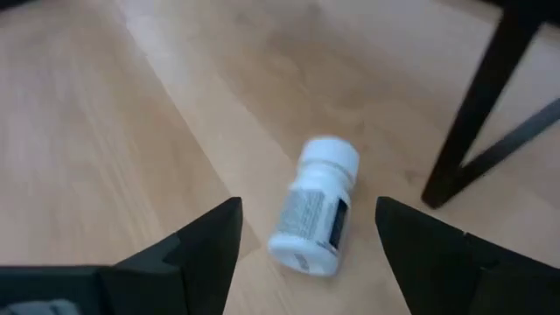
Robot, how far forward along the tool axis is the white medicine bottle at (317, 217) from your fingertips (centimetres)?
roughly 1.8cm
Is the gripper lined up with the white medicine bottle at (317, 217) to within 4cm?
yes
